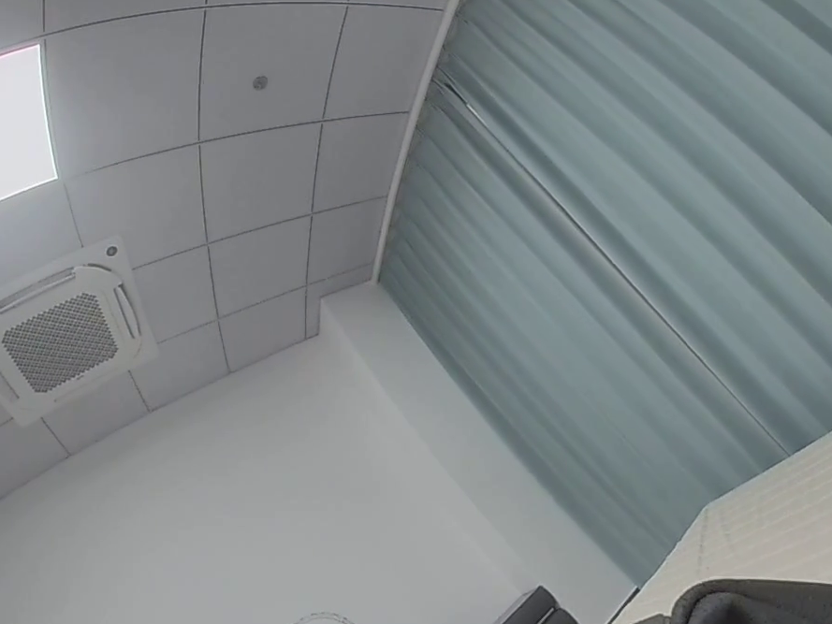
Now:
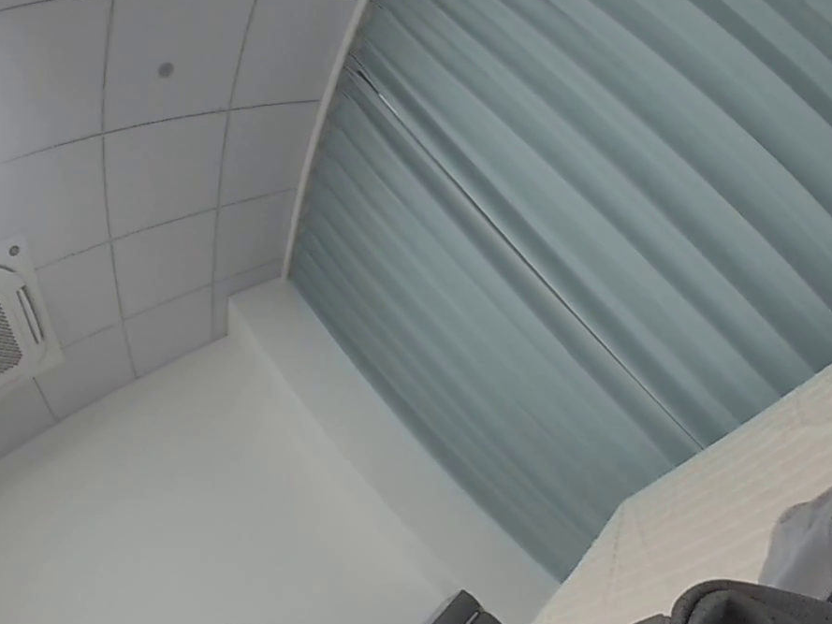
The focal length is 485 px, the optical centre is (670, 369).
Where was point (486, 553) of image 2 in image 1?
[565, 552]
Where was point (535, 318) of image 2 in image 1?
[623, 323]
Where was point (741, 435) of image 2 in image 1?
[830, 442]
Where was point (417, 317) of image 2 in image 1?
[506, 321]
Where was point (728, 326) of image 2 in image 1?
[816, 333]
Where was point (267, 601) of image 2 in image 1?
[349, 588]
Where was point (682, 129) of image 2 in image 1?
[770, 138]
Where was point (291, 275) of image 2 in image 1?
[381, 278]
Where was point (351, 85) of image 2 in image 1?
[440, 97]
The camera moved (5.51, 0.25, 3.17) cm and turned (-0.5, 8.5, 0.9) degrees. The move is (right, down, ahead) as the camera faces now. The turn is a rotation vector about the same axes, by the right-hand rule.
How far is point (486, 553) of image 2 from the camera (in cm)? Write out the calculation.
Same point in image 1: (565, 552)
Lens distortion: too large to triangulate
Depth ≈ 278.6 cm
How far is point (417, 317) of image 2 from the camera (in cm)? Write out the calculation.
Same point in image 1: (506, 321)
Lens distortion: too large to triangulate
Depth ≈ 239.2 cm
